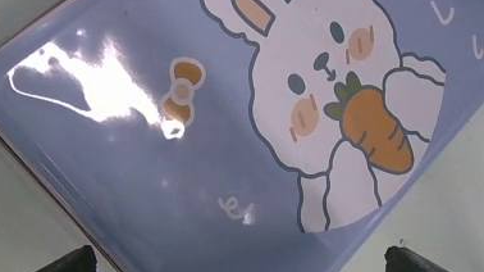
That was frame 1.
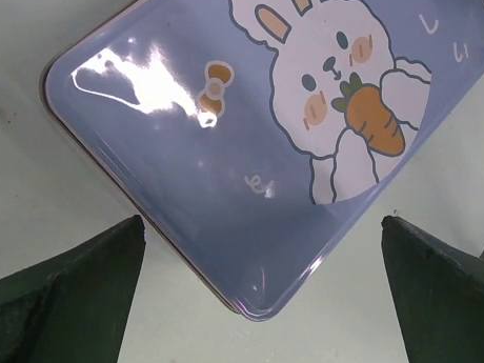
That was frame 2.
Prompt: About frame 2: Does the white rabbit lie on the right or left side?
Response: right

